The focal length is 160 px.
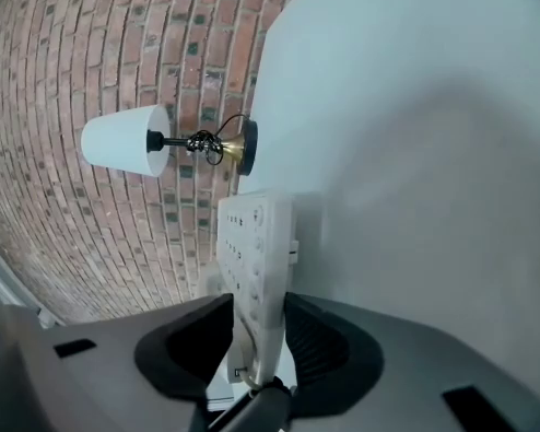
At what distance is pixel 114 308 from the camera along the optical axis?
0.750m

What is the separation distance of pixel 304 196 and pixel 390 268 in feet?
0.338

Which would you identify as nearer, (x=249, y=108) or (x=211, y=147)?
(x=211, y=147)

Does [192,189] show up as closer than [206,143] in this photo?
No

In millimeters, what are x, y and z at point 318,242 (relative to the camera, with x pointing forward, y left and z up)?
(141, -42, -23)

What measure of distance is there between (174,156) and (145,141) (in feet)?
0.660

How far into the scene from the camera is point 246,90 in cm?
37.5

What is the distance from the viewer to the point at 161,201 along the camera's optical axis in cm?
48.4

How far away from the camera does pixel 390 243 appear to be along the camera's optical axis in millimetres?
80

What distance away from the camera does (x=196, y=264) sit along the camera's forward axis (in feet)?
2.253

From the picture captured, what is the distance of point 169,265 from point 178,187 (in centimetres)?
39.4

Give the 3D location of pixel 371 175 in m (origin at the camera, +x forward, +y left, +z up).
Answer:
(0.092, -0.062, 0.024)

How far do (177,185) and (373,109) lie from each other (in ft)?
1.725

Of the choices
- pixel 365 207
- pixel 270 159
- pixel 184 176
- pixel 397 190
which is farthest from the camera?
pixel 184 176

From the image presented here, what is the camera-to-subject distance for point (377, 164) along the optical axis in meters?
0.087

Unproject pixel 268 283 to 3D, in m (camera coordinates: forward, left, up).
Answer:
(0.097, 0.001, -0.041)

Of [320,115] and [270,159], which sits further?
[270,159]

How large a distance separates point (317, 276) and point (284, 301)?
5.3 cm

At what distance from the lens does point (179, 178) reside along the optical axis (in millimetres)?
462

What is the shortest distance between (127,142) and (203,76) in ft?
0.858

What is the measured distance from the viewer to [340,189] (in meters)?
0.117

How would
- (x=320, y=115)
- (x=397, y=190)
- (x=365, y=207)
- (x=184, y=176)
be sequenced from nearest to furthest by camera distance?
1. (x=397, y=190)
2. (x=365, y=207)
3. (x=320, y=115)
4. (x=184, y=176)

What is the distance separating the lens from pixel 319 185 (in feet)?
0.461
